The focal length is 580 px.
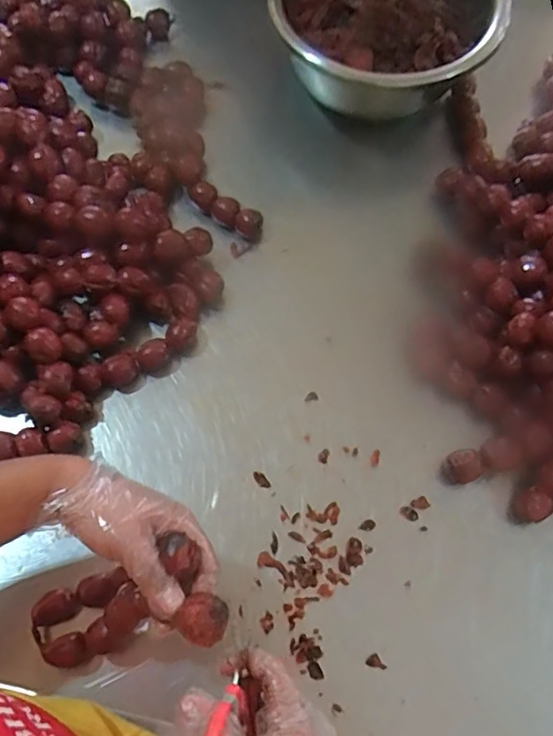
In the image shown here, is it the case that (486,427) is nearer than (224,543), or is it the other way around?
(224,543)

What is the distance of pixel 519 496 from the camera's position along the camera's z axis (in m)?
0.608

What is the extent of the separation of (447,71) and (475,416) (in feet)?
1.326

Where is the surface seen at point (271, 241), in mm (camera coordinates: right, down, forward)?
(-9, -155, 761)

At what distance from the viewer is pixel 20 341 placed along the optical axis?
2.013ft

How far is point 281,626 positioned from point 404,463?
220mm

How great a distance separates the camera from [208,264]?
0.717 metres

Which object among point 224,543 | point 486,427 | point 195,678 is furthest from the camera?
point 486,427

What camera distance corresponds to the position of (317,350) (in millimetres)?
689

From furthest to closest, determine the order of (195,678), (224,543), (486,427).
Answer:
(486,427) → (224,543) → (195,678)

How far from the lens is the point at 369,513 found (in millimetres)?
608

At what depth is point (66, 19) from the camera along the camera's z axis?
0.824 metres

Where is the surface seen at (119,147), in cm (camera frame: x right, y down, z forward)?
(-22.2, -30.3, 84.2)

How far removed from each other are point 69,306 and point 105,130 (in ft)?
1.015

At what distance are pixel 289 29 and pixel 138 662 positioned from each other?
0.788m

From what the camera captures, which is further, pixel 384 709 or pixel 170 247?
pixel 170 247

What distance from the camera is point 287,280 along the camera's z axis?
2.408 ft

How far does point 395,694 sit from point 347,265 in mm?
501

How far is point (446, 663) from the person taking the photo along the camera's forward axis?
54.7 centimetres

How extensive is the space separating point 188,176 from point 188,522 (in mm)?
484

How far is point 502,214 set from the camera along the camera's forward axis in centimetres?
72.6

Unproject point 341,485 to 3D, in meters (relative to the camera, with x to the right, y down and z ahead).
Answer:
(0.070, 0.129, 0.622)

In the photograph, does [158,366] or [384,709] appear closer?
[384,709]
